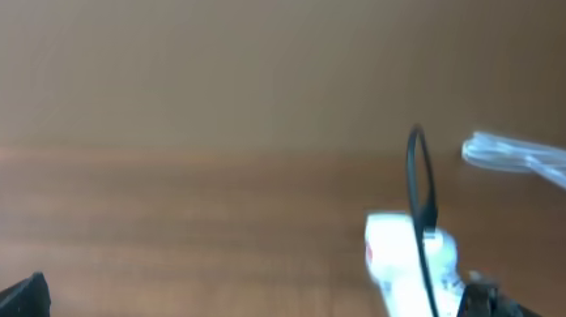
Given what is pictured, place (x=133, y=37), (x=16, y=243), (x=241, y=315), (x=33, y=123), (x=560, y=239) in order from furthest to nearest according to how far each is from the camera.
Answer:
(x=33, y=123)
(x=133, y=37)
(x=560, y=239)
(x=16, y=243)
(x=241, y=315)

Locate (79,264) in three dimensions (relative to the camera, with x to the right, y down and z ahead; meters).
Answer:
(-0.195, 0.101, 0.393)

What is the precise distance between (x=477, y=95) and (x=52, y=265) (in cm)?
58.7

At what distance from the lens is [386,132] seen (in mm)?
648

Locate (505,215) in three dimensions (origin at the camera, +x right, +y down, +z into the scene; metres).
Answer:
(0.257, 0.067, 0.511)

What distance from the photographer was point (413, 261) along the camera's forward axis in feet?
1.136

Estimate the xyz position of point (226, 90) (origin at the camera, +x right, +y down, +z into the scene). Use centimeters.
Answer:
(-8.2, -9.8, 60.7)

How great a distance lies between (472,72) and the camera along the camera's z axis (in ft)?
2.016

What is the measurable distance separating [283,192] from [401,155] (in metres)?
0.218

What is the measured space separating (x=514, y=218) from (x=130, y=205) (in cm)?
44.6

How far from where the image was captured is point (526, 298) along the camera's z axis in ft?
1.272

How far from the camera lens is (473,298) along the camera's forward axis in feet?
0.305

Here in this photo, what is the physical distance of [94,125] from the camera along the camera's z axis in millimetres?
619

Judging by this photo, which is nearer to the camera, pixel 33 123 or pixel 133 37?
pixel 133 37

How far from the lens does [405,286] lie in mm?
351

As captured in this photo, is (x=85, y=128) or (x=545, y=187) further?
(x=85, y=128)

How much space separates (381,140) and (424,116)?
71 mm

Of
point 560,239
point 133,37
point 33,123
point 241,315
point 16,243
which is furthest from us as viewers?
point 33,123

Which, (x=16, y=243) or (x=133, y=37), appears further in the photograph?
(x=133, y=37)

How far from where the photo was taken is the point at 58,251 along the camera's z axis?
410mm

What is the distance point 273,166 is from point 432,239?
285 mm

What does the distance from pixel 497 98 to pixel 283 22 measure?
0.332 metres

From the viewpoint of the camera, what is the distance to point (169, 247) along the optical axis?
0.426 meters
